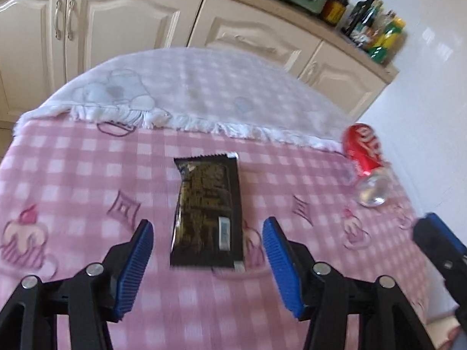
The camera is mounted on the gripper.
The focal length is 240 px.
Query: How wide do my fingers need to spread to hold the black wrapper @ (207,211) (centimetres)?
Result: about 5.1 cm
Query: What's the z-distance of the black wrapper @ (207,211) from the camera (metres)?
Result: about 0.168 m
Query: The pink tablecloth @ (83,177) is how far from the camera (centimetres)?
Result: about 16.0 cm
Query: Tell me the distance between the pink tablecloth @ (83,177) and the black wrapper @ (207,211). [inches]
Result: about 3.8 in
